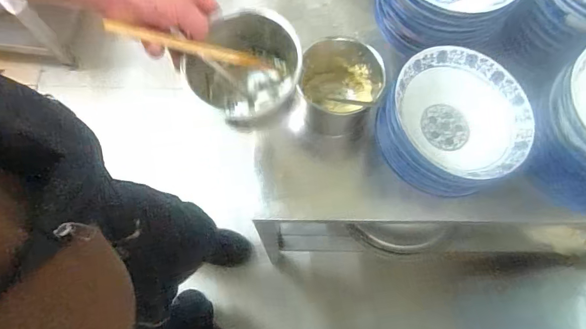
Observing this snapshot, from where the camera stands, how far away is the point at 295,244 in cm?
99.4

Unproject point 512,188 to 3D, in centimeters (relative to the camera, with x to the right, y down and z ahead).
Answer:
(33.6, 3.6, 61.1)

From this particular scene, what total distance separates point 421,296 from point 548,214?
669mm

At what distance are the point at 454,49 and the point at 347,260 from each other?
871mm

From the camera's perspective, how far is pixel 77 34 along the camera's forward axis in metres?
1.513

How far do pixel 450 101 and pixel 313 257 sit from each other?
0.859 meters

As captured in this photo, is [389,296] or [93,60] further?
[93,60]

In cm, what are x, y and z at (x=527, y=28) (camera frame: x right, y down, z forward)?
(35.0, -20.4, 59.6)

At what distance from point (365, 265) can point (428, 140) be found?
0.801 m

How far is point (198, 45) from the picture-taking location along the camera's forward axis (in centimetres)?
44.6

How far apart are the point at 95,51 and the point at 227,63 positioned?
1.298 meters

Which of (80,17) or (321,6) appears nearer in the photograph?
(321,6)

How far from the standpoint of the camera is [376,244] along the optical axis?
91.4cm

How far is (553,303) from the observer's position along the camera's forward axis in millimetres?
947

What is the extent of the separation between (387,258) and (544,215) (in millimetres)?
688

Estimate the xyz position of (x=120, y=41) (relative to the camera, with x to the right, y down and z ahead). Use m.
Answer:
(-0.666, -0.475, 1.539)

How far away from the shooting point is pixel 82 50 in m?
1.530

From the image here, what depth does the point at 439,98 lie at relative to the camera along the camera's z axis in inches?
23.14

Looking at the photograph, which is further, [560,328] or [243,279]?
[243,279]

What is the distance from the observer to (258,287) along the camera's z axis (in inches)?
53.18

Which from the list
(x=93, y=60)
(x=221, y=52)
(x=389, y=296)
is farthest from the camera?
(x=93, y=60)

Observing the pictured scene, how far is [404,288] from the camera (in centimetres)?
121.3

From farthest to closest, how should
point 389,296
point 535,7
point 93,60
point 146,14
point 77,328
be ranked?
point 93,60 → point 389,296 → point 535,7 → point 146,14 → point 77,328
